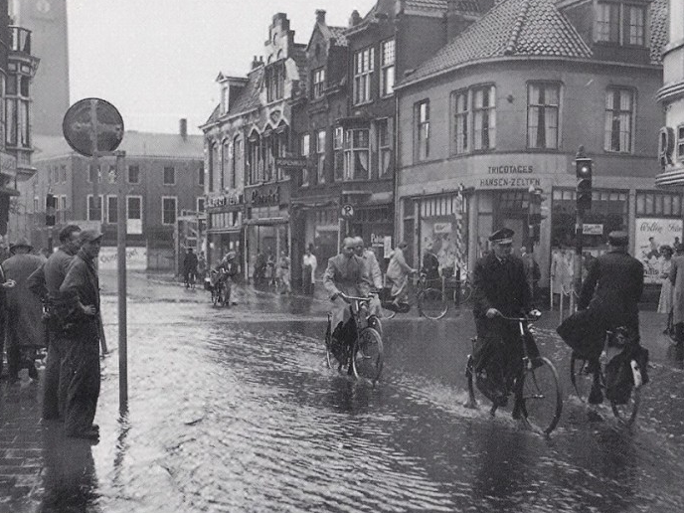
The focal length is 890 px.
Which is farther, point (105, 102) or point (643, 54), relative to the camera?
point (643, 54)

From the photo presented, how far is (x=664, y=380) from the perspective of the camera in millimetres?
11817

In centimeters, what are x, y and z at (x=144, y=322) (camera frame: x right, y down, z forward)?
(-451, 151, 2049)

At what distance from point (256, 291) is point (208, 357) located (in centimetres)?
2324

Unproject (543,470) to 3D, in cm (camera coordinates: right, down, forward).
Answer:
(152, 162, 676)

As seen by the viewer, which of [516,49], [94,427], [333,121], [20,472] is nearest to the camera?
[20,472]

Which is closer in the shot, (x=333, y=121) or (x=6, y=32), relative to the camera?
(x=6, y=32)

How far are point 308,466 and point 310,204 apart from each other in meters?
35.6

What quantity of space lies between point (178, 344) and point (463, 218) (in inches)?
641

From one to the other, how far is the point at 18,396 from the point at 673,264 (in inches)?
417

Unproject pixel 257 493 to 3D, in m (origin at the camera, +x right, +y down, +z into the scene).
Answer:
(-0.57, 1.62, 6.11)

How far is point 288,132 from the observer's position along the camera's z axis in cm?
4563

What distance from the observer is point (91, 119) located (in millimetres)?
9242

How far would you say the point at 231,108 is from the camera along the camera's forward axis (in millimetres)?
55489

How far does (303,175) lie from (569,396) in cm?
3442

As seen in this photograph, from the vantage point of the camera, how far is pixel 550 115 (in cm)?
2949

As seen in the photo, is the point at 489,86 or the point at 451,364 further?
the point at 489,86

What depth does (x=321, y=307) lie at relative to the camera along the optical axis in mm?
26932

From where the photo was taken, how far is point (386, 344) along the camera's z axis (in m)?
16.1

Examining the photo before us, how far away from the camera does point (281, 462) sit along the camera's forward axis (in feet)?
22.9

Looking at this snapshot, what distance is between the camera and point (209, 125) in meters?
57.9

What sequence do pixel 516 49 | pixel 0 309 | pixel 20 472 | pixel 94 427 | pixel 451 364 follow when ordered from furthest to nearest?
pixel 516 49
pixel 451 364
pixel 0 309
pixel 94 427
pixel 20 472

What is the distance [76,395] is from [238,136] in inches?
1837
